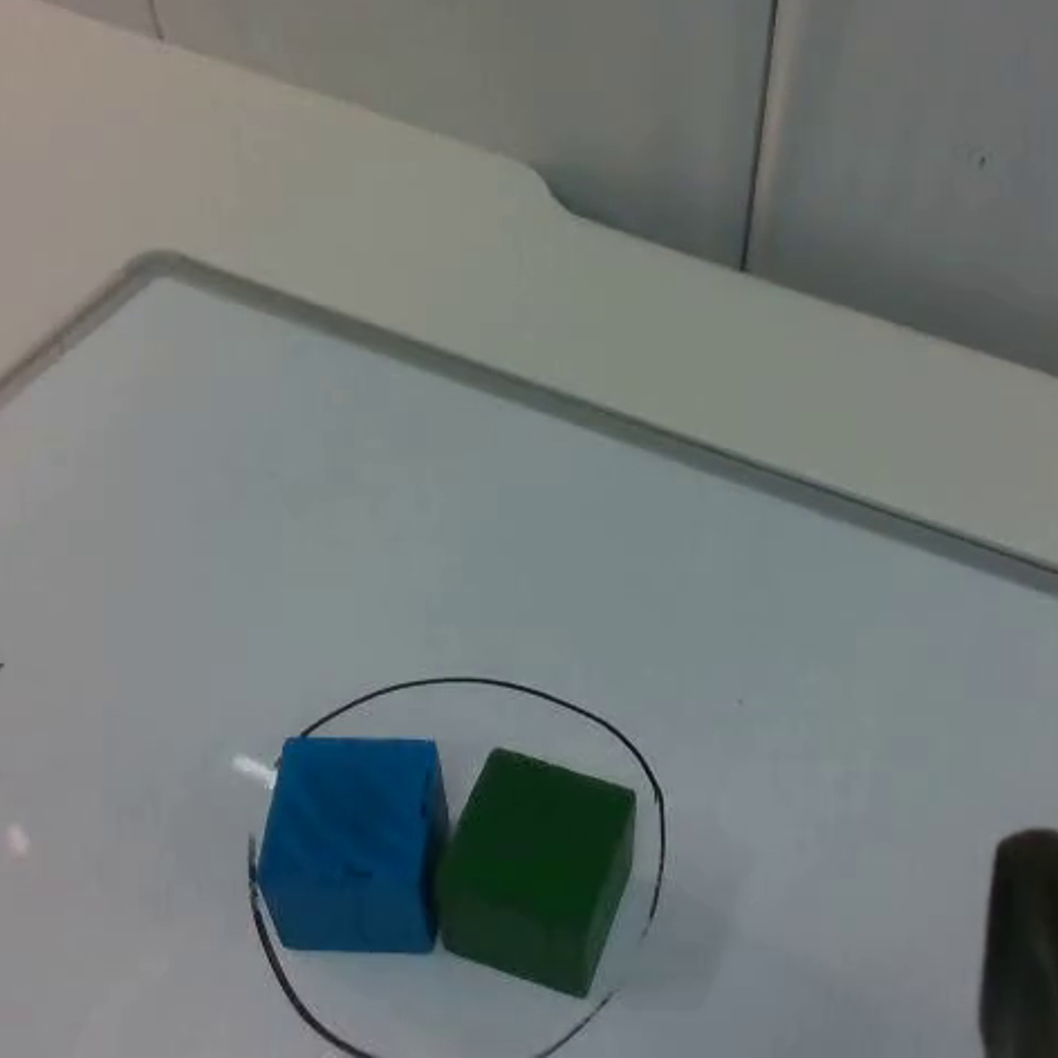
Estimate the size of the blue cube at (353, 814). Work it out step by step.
Real span ≈ 6.6 cm
Edge pixels: (350, 949), (356, 740)
Span in the image = √((356 − 350)² + (949 − 740)²) = 209 px
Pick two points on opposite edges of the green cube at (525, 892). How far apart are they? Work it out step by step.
Real span ≈ 6.5 cm
Edge pixels: (500, 968), (568, 771)
Span in the image = √((568 − 500)² + (968 − 771)²) = 208 px
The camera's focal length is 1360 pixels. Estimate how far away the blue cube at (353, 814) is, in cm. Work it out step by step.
Distance from the camera = focal length × real span ÷ span in the image = 1360 × 6.6 ÷ 209 = 42.9 cm
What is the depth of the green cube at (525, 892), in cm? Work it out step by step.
Distance from the camera = focal length × real span ÷ span in the image = 1360 × 6.5 ÷ 208 = 42.5 cm
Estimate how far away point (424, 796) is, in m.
0.422
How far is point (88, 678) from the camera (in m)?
0.519
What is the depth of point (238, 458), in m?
0.597
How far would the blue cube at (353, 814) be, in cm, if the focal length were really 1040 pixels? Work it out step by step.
Distance from the camera = focal length × real span ÷ span in the image = 1040 × 6.6 ÷ 209 = 32.8 cm
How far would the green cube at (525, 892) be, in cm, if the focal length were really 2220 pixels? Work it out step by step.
Distance from the camera = focal length × real span ÷ span in the image = 2220 × 6.5 ÷ 208 = 69.4 cm
